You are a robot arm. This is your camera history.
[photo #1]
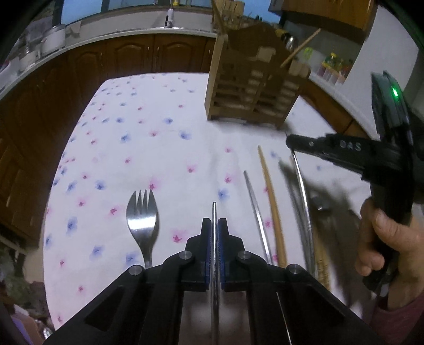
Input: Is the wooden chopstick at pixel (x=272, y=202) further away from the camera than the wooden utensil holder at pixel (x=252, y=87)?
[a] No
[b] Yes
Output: a
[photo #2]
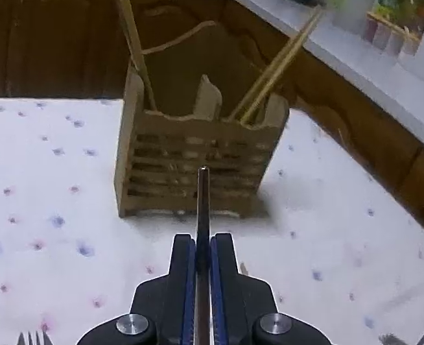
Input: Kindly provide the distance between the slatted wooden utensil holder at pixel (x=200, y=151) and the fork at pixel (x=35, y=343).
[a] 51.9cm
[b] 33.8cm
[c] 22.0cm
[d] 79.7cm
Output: c
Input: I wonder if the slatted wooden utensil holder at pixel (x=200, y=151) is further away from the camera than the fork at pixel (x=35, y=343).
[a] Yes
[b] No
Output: a
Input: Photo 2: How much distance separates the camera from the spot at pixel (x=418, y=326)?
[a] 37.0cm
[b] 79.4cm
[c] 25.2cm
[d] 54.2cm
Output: a
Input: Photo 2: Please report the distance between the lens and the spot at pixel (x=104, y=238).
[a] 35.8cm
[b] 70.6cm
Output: a
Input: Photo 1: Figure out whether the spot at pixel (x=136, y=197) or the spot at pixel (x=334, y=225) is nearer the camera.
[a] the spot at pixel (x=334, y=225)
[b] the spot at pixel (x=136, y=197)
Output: b
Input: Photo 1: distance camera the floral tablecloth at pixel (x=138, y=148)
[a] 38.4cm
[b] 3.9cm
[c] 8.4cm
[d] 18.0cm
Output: d
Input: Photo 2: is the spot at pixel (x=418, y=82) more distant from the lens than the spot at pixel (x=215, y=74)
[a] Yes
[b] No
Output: a
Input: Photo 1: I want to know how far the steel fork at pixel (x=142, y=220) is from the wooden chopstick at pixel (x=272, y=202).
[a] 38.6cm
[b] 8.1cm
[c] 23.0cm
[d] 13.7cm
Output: d
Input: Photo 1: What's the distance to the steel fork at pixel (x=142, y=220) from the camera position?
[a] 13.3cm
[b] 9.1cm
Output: a
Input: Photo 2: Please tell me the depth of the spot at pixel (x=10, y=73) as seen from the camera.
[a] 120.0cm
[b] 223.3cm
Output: a
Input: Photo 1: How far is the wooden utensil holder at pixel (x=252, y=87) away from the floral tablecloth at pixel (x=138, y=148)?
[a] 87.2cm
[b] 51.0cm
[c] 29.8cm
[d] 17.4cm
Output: d
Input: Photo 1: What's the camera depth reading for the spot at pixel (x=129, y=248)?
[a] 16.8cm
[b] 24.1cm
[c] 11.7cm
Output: c
